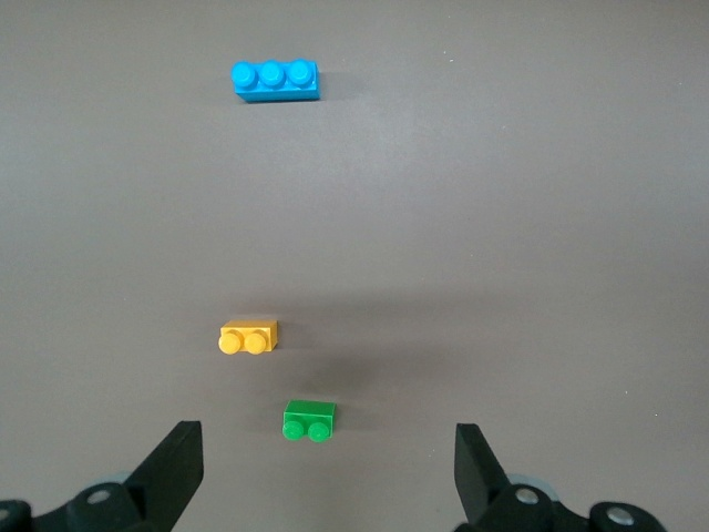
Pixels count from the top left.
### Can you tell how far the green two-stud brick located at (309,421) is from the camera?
~53.7 centimeters

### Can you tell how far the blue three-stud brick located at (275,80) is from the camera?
~47.3 centimeters

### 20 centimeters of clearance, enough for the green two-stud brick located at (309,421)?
yes

